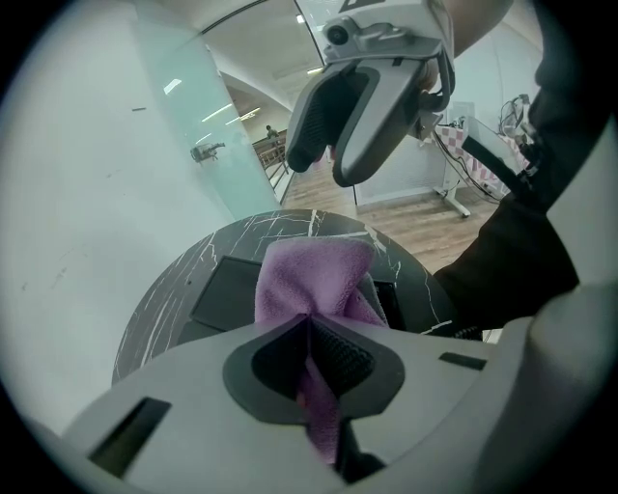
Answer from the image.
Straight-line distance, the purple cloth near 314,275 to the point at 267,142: 428.5 cm.
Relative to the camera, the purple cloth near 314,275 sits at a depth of 12.8 cm.
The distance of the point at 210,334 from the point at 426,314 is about 21.1 cm.
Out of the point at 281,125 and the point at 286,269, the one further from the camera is the point at 281,125.
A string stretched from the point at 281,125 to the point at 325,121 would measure 456.0 cm.
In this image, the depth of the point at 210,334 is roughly 8.8 cm.
